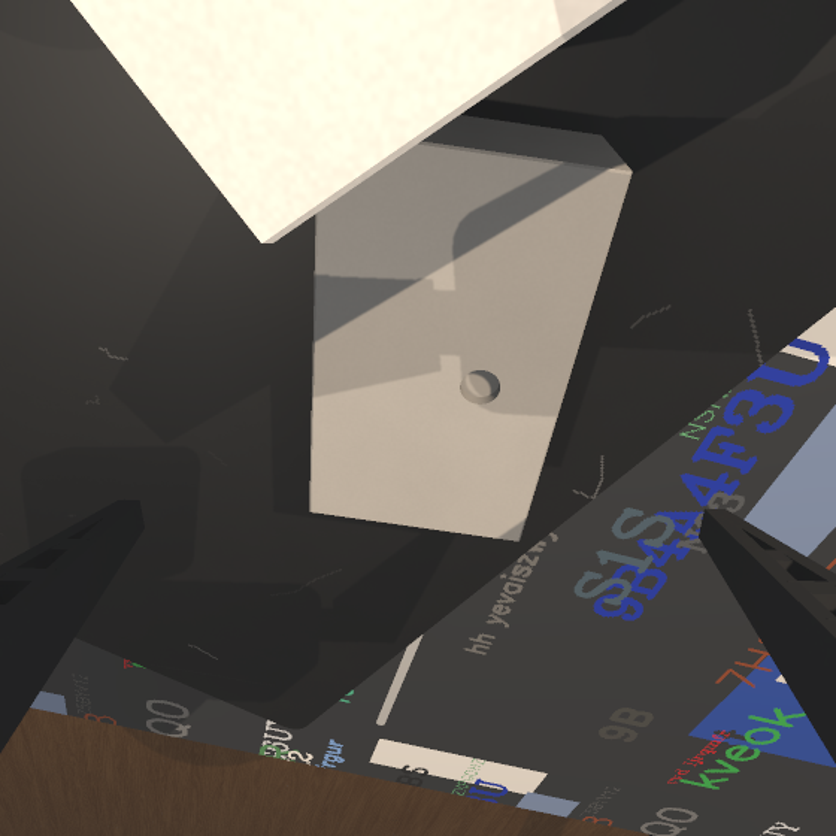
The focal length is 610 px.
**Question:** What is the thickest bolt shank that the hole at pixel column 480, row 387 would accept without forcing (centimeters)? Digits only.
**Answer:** 0.9

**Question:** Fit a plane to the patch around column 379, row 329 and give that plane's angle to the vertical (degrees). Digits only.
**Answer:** 90

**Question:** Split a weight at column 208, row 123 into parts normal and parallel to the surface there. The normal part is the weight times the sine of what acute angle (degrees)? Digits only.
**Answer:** 90

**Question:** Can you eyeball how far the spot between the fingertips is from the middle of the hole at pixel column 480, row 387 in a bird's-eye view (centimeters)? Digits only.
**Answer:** 1.1

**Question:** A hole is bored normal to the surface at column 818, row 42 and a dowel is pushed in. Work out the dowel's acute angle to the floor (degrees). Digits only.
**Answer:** 90

